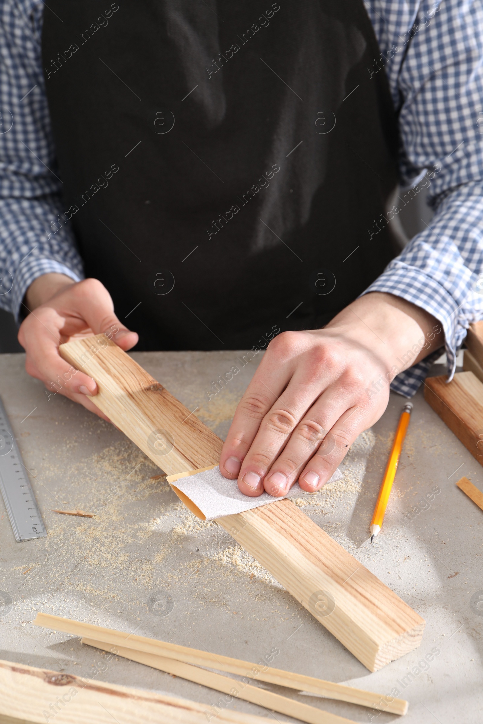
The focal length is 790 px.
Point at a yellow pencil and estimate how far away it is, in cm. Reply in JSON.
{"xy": [390, 471], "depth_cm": 79.6}
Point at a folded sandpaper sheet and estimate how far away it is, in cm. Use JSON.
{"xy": [224, 494], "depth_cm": 72.0}
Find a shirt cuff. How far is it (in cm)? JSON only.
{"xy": [431, 304], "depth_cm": 88.2}
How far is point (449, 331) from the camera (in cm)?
89.2
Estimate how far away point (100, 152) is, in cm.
106.7
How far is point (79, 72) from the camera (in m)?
1.022
